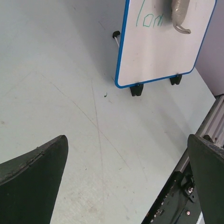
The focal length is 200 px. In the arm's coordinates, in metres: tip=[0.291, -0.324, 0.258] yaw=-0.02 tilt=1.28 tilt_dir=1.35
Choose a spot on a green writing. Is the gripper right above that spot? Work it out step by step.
Green writing: pixel (150, 19)
Where the gripper would land: (45, 164)
Gap right in the picture ~ 0.131 m
Gap up in the picture ~ 0.278 m
Picture right, in the arm's axes = (cos(yaw), sin(yaw)) = (cos(-0.02), sin(-0.02)) = (1.000, -0.020)
Picture up, in the arm's axes = (-sin(yaw), cos(yaw)) = (0.020, 1.000)
Move = gap right * picture right + gap up * picture up = 0.131 * (1.000, -0.020) + 0.278 * (0.020, 1.000) = (0.137, 0.275) m
Target = tip + move = (0.291, -0.324) + (0.137, 0.275) = (0.428, -0.049) m
Distance to move = sqrt(0.137**2 + 0.275**2) = 0.307 m
Lined up (within 0.02 m)? 0.307 >= 0.02, so no
